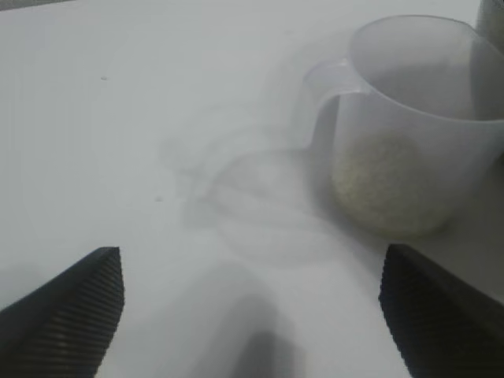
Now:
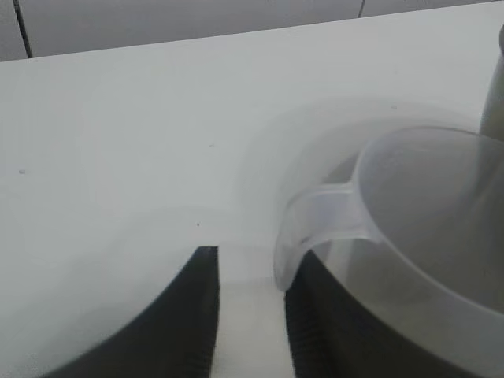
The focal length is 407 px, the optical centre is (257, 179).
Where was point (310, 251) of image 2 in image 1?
on the gripper
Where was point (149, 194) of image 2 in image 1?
[195, 99]
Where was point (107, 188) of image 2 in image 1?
[164, 93]
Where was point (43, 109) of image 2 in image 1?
[119, 35]
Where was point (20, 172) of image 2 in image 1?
[102, 79]
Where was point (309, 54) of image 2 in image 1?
out of view
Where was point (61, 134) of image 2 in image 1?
[131, 53]
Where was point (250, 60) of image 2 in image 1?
out of view
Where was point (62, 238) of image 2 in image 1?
[131, 124]
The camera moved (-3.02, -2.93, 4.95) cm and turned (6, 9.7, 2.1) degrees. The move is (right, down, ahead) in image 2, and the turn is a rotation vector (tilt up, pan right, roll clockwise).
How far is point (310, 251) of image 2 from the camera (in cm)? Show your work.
In image 1: it moves with the camera, so can't triangulate
Depth by eye ≈ 11.4 cm
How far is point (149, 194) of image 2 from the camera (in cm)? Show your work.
In image 1: (195, 99)
Lens distortion: small
Corrected for the turn = (195, 99) rotated by (-6, -9.7, -2.1) degrees = (121, 144)
Disparity in y = 144 - 194 = -50 px
Pixels from centre = 144 - 179 = -35 px
Depth = (focal length × move down - pixels from centre × move ahead) / disparity = (407 × (-2.93) - (-35) × 4.95) / (-50) = (-1192.51 - (-173.25)) / (-50) = -1019.26 / (-50) = 20.4 cm
